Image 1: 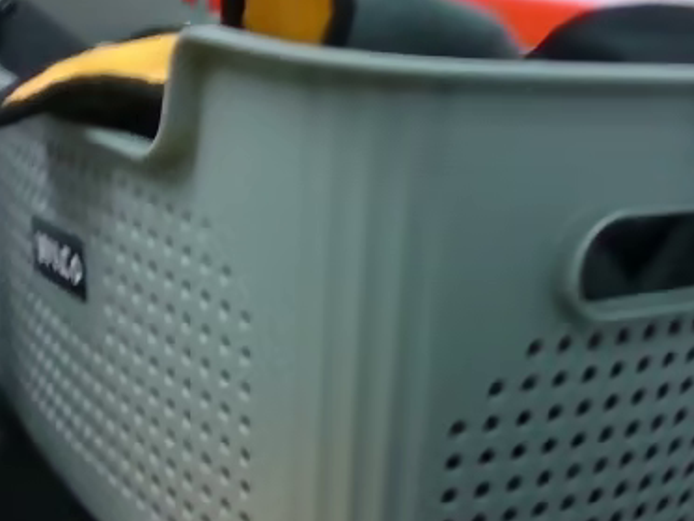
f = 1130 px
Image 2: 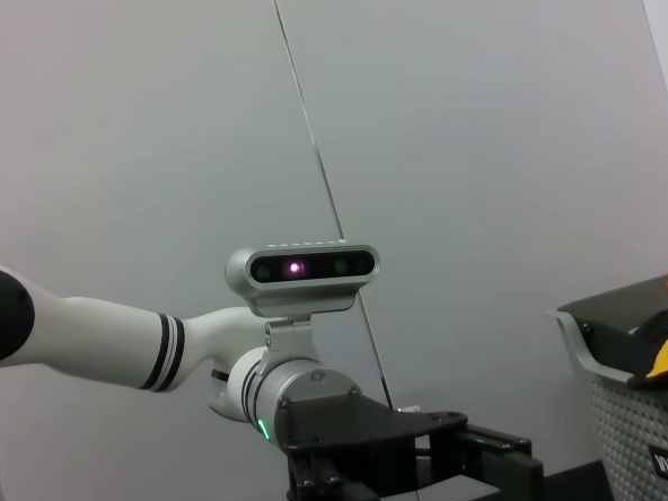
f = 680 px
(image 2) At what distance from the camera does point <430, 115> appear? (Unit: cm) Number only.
73.1
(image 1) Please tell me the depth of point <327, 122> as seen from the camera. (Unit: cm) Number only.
26.4
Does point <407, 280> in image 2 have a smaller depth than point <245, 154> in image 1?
No
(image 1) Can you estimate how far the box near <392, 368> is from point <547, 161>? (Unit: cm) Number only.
6.4
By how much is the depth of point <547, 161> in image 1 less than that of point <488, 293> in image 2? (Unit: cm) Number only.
46.7
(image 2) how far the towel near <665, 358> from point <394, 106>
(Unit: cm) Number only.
41.2
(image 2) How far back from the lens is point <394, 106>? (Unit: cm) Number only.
72.6
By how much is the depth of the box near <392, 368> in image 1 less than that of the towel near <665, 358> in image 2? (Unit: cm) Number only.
11.8
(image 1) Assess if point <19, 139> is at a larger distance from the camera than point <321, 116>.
Yes
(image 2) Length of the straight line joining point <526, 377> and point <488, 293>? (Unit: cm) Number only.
9.9
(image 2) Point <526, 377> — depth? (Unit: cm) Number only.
74.0
